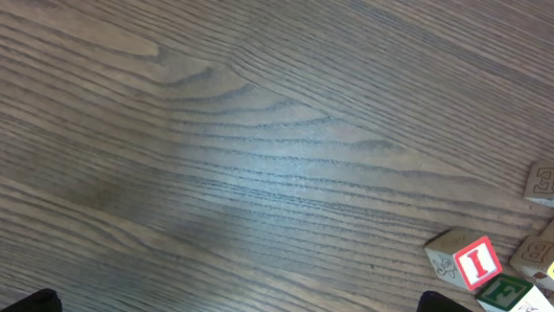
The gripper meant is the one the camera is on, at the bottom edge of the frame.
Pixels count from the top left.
The side of the gripper that the pale wooden block at (460, 251) is on is the right.
The pale wooden block at (460, 251) sits 0.24 meters from the camera.
